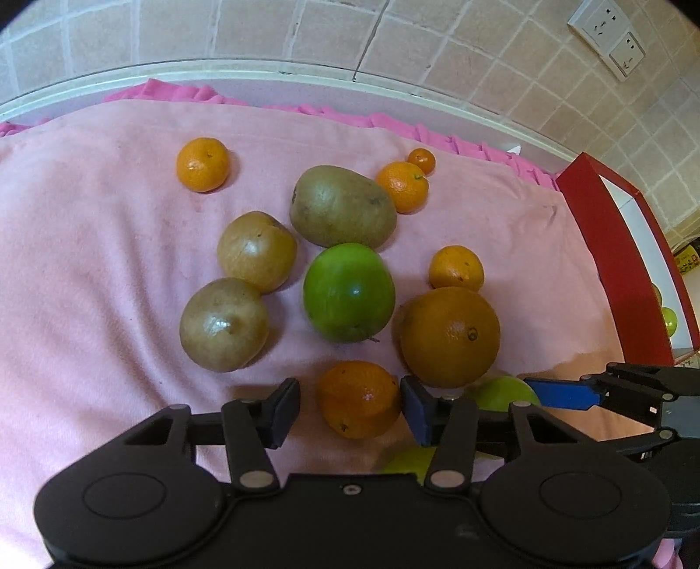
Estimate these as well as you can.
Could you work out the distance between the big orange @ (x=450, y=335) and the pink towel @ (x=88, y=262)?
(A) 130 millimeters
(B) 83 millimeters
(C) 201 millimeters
C

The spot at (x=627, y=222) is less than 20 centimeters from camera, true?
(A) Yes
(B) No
B

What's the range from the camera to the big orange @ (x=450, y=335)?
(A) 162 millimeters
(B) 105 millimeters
A

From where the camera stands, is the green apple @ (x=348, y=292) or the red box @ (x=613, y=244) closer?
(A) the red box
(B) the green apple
B

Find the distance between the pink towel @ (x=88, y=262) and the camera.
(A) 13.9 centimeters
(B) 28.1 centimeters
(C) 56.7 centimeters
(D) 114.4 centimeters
A

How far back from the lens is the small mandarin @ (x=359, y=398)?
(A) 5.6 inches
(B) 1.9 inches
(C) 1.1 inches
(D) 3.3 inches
A

